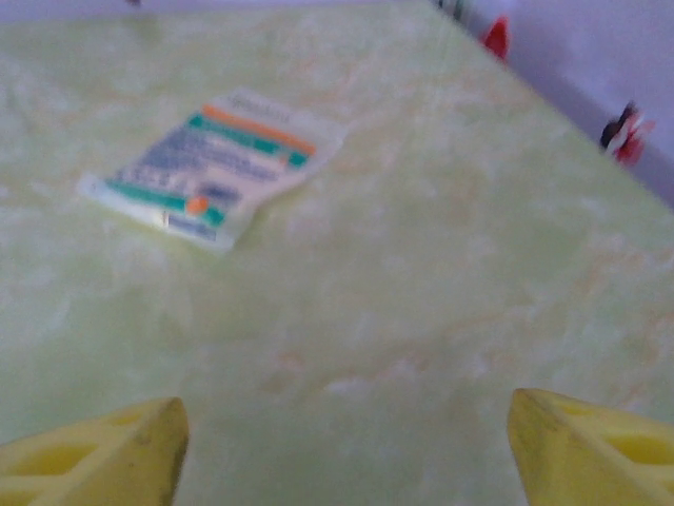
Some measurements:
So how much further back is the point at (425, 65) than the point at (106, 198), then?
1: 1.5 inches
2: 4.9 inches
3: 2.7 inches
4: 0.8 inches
2

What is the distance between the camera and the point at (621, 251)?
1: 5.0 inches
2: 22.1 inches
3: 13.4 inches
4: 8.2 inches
4

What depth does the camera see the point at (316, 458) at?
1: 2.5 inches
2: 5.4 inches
2

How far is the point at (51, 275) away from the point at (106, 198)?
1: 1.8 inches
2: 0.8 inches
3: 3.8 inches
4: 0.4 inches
1

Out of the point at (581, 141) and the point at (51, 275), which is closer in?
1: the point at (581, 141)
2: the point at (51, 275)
2

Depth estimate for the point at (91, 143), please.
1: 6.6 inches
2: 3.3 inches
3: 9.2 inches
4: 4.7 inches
3

